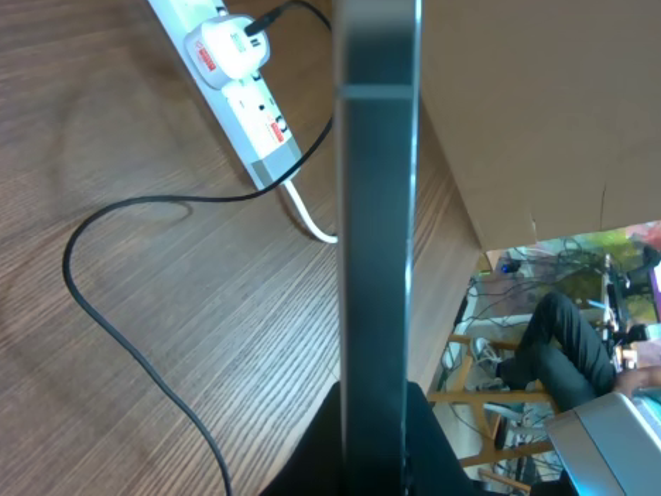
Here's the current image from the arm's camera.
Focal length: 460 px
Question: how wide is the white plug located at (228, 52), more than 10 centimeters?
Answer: No.

